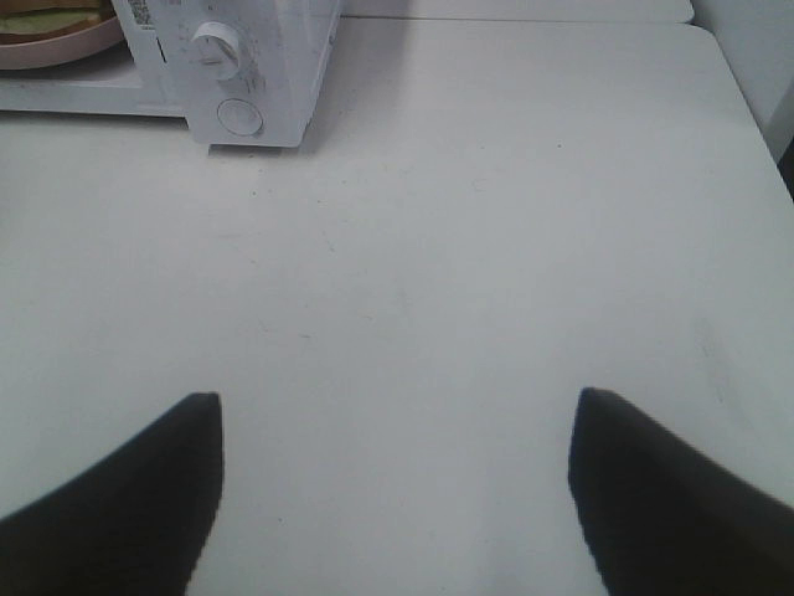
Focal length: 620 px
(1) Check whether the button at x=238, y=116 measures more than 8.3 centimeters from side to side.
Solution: No.
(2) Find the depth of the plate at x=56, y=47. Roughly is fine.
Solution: I'd say 52 centimeters.
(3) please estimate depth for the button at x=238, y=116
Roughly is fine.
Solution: Approximately 51 centimeters.
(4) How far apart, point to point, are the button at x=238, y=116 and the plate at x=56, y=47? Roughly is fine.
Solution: It comes to 16 centimeters.
